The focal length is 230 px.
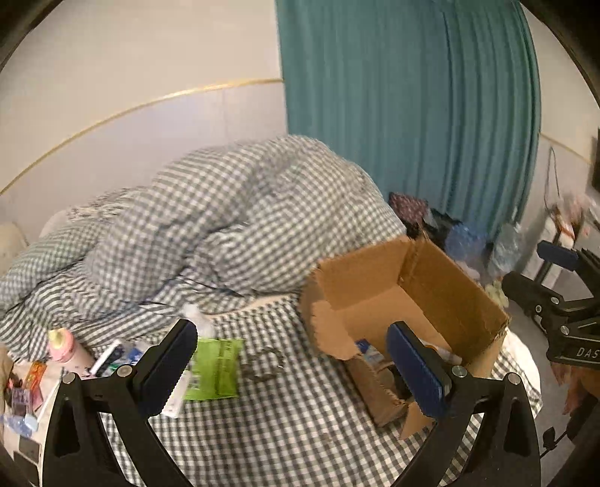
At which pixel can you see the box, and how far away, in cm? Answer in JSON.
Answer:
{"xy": [443, 292], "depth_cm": 39.2}

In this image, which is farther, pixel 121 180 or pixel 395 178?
pixel 395 178

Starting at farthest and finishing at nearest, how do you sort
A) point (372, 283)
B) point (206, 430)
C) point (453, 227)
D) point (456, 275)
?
point (453, 227) → point (372, 283) → point (456, 275) → point (206, 430)

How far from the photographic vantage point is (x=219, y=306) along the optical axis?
0.515 metres

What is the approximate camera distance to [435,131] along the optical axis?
154.8 cm

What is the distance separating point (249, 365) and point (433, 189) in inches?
90.10

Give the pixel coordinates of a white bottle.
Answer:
(197,318)

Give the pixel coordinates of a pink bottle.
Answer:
[64,345]

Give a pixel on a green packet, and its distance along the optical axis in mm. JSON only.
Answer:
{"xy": [214, 369], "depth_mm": 375}

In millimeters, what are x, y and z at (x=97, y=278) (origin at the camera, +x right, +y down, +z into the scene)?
(-416, 48, 365)

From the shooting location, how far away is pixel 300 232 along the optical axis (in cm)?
47.9

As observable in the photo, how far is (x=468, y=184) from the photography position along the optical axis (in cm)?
163.3

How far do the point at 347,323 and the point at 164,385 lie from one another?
439 mm

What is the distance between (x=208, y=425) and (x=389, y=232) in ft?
1.959

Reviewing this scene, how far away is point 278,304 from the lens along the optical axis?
52.4 cm

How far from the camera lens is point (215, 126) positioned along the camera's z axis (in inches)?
40.66

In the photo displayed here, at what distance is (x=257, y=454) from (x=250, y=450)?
0.014 m

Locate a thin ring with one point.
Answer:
(264, 365)

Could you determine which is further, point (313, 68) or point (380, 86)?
point (380, 86)

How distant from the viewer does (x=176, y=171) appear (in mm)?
401

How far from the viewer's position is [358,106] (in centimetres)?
128.2

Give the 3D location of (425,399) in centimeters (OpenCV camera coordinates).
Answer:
(5.2, 5.5, 6.6)
